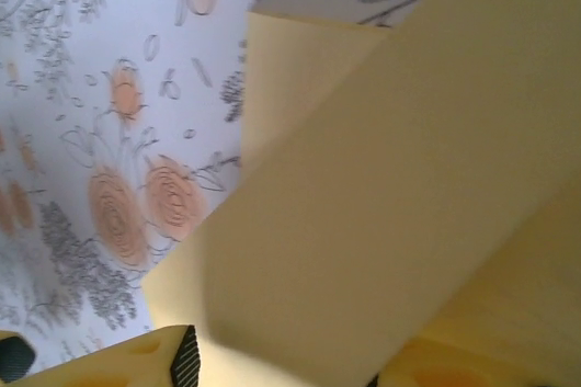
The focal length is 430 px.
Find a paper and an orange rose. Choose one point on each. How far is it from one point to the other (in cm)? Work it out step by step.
Paper: at (480, 105), depth ≈ 6.4 cm
Orange rose: at (115, 212), depth ≈ 16.8 cm
Offset in the image plane ≈ 9.4 cm
Depth offset = 16.8 - 6.4 = 10.4 cm
Straight-line distance = √(offset in the image plane² + depth offset²) = √(9.4² + 10.4²) = 14.0 cm
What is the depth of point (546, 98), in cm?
6.0
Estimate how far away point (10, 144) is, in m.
0.222
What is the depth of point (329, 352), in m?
0.081
